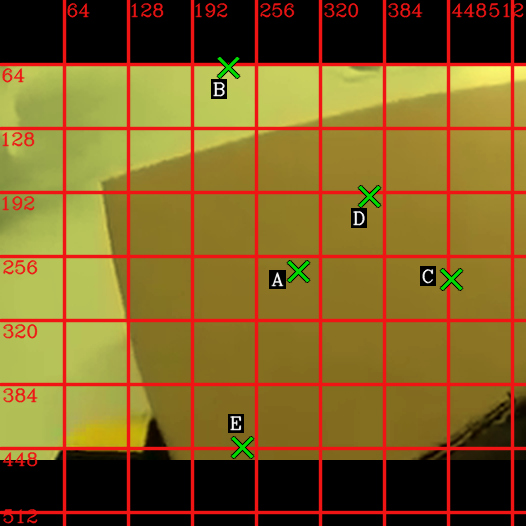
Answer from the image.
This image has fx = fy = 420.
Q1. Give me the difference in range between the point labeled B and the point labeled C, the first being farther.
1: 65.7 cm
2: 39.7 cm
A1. 2

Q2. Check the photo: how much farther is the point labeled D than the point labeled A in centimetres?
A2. 2.0 cm.

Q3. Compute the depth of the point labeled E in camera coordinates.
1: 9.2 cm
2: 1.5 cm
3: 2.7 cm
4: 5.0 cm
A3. 1

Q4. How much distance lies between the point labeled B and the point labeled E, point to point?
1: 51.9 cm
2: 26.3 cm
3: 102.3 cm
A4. 1

